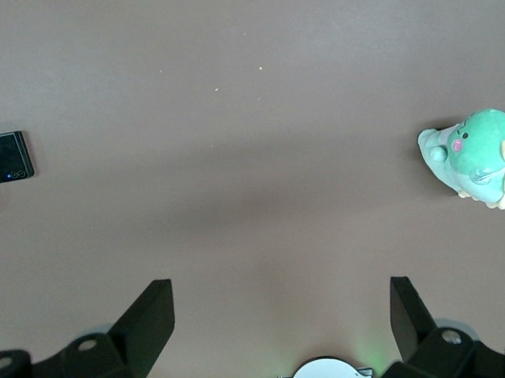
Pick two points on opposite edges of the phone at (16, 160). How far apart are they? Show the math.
Real span ≈ 8.7 cm
Endpoints: (16, 131), (16, 180)
Span in pixels = 180 - 131 = 49 px
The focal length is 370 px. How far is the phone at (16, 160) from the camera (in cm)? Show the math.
Depth = focal length · real span / span in pixels = 370 · 8.7 / 49 = 65.7 cm
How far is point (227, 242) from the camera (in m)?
0.672
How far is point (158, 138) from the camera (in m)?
0.637
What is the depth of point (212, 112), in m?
0.627
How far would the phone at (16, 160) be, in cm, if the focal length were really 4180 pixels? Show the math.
Depth = focal length · real span / span in pixels = 4180 · 8.7 / 49 = 742.2 cm
